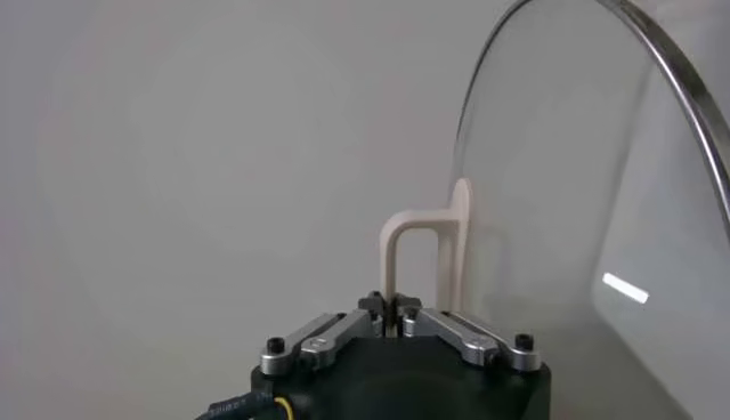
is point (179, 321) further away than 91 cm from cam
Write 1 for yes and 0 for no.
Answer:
0
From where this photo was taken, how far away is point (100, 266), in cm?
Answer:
66.7
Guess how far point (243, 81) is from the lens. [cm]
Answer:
53.9
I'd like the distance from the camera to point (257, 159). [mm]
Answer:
585
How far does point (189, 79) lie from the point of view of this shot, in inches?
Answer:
21.3
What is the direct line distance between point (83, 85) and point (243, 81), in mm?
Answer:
243
